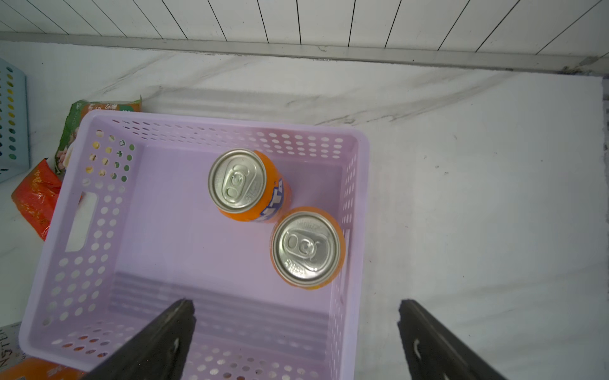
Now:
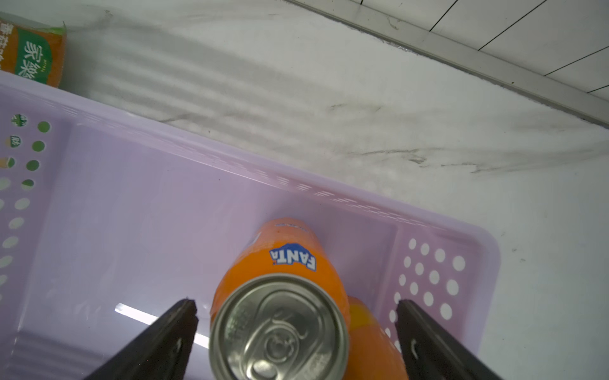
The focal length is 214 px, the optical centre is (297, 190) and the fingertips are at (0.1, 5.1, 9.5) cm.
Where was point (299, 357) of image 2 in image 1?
[245, 183]
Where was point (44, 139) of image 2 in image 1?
[131, 154]
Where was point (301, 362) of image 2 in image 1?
[246, 185]
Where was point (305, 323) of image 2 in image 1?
[248, 169]
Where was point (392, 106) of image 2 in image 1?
[325, 94]
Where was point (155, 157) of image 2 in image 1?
[188, 155]
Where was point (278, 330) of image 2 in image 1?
[235, 173]
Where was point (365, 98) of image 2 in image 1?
[308, 94]
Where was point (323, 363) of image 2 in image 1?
[256, 184]
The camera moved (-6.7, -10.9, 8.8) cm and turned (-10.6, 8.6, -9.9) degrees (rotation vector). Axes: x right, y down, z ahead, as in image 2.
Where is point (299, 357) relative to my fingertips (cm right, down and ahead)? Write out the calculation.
In image 1: (245, 183)
Lens distortion: small
With the camera's turn undone = (245, 183) rotated by (10.6, -8.6, 9.9) degrees = (213, 129)
Shift in y = 129 − 357 = -228 px
Pixels from centre = 129 − 190 = -61 px
Depth = (focal length × move down − pixels from centre × move ahead) / shift = (214 × (-10.9) − (-61) × 8.8) / (-228) = (-2332.6 − (-536.8)) / (-228) = -1795.8 / (-228) = 7.9 cm
Right of the camera ≈ 0.1 cm
Down from the camera ≈ 5.7 cm
Offset = (right, down, depth) − fingertips = (0.1, 5.7, 7.9) − (0.1, 5.1, 9.5) = (0.0, 0.6, -1.6) cm
Between the fingers? yes
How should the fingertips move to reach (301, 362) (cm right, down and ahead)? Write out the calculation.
In image 1: (246, 185)
Lens distortion: small
With the camera's turn undone = (246, 185) rotated by (10.6, -8.6, 9.9) degrees = (214, 131)
Shift in y = 131 − 362 = -231 px
Pixels from centre = 131 − 190 = -59 px
Depth = (focal length × move down − pixels from centre × move ahead) / shift = (214 × (-10.9) − (-59) × 8.8) / (-231) = (-2332.6 − (-519.2)) / (-231) = -1813.4 / (-231) = 7.9 cm
Right of the camera ≈ 0.2 cm
Down from the camera ≈ 5.9 cm
Offset = (right, down, depth) − fingertips = (0.2, 5.9, 7.9) − (0.1, 5.1, 9.5) = (0.1, 0.8, -1.6) cm
Between the fingers? yes
